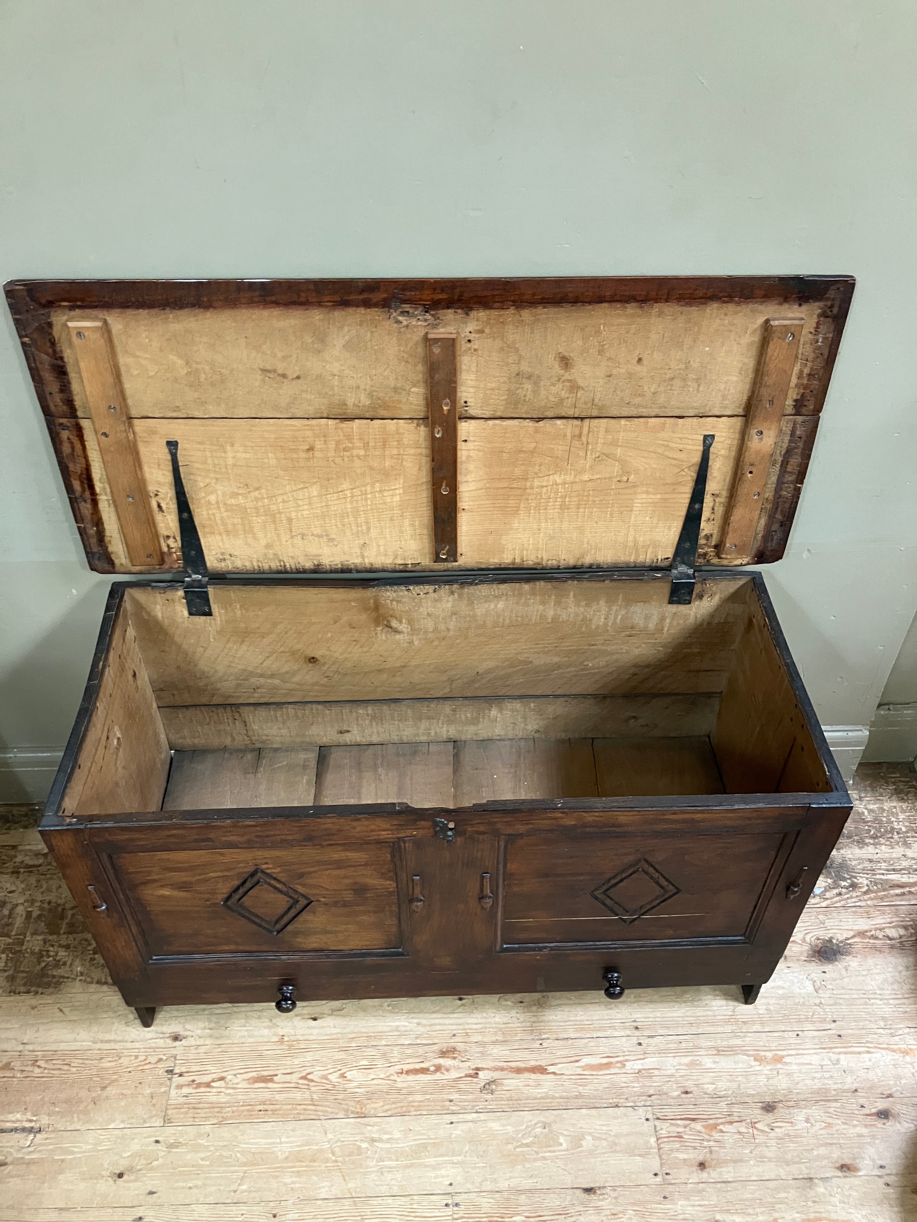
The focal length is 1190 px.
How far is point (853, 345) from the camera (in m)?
1.675
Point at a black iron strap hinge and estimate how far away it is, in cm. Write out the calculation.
Position in the image: (190, 545)
Edge pixels: (171, 441), (202, 613)
Span in the image = √((202 - 171)² + (613 - 441)²) = 175 px
Real span ≈ 27.3 cm
Distance from the camera = focal length × real span / span in the image = 1190 × 27.3 / 175 = 185.6 cm
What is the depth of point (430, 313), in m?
1.614
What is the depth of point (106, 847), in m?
1.568
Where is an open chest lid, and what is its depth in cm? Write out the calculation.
Position in the image: (428, 417)
Edge pixels: (49, 423), (813, 417)
Span in the image = √((813 - 49)² + (423 - 417)²) = 764 px
Real span ≈ 108.8 cm
Distance from the camera = focal length × real span / span in the image = 1190 × 108.8 / 764 = 169.5 cm
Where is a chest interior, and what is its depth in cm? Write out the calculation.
Position in the image: (439, 697)
Edge pixels: (97, 703), (788, 690)
Span in the image = √((788 - 97)² + (703 - 690)²) = 691 px
Real span ≈ 117.7 cm
Distance from the camera = focal length × real span / span in the image = 1190 × 117.7 / 691 = 202.7 cm
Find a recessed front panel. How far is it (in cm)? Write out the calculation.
Position in the image: (635, 886)
Edge pixels: (505, 896), (774, 876)
Span in the image = √((774 - 505)² + (896 - 876)²) = 270 px
Real span ≈ 37.9 cm
Distance from the camera = focal length × real span / span in the image = 1190 × 37.9 / 270 = 167.0 cm
